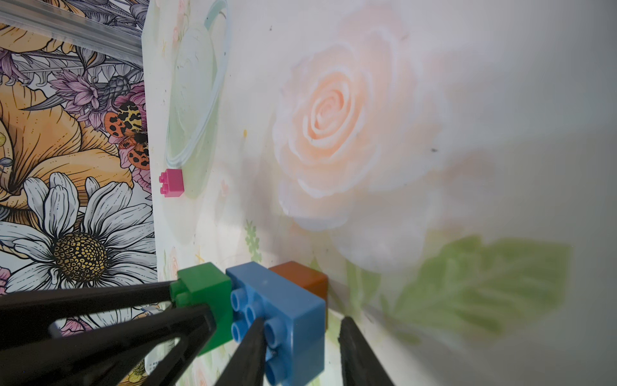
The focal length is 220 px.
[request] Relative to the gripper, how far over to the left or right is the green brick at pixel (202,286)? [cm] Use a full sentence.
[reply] To be in line with the green brick at pixel (202,286), the fingertips should slide 5.3 cm to the left.
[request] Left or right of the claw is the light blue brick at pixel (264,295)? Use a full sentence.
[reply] Relative to the gripper, the light blue brick at pixel (264,295) is on the left.
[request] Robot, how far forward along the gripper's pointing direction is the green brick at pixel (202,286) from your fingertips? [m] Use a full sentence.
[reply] Along the tool axis, the green brick at pixel (202,286) sits beyond the tool tip by 0.019 m.
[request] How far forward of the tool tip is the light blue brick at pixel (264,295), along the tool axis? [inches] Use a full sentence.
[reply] The approach-axis offset between the TCP and the light blue brick at pixel (264,295) is 0.4 in.
